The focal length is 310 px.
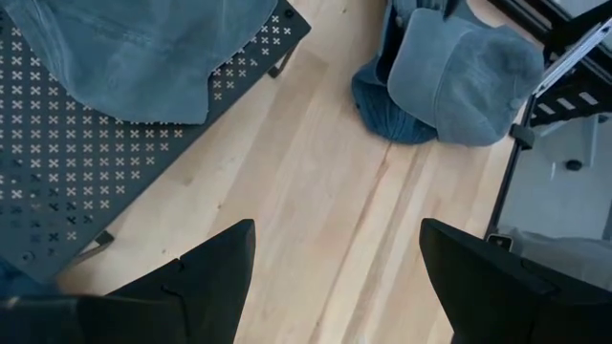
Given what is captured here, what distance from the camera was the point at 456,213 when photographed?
51.9 cm

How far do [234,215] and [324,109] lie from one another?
20.0cm

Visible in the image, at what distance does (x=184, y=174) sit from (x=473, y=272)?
1.240ft

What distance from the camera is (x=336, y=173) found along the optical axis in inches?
18.07

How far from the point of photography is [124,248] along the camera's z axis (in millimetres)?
370

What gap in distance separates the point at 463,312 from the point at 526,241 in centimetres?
51.8

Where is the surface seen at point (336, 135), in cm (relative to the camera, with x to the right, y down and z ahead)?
(4.1, -6.0, 46.3)

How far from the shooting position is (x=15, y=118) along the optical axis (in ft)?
0.77

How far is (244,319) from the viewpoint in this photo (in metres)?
0.41

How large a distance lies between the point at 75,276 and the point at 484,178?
0.62 metres

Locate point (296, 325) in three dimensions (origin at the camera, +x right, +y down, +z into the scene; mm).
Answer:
(-16, 208, 427)

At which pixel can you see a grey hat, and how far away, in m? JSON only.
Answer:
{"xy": [144, 48], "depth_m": 0.208}

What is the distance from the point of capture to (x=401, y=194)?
1.607 feet

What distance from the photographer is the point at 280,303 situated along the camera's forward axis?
42.2cm

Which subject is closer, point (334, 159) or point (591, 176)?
point (334, 159)

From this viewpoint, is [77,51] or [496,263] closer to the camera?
[496,263]

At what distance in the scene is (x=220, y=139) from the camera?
1.356 feet
